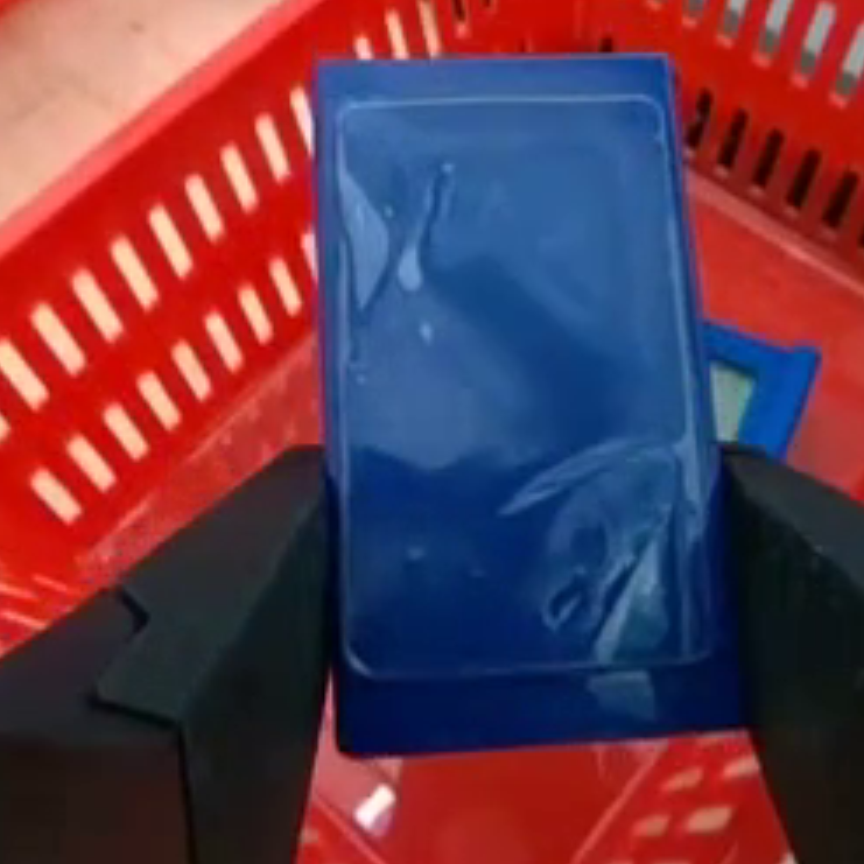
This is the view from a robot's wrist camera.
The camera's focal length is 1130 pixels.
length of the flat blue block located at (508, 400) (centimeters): 5.8
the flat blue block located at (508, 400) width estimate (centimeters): 3.3
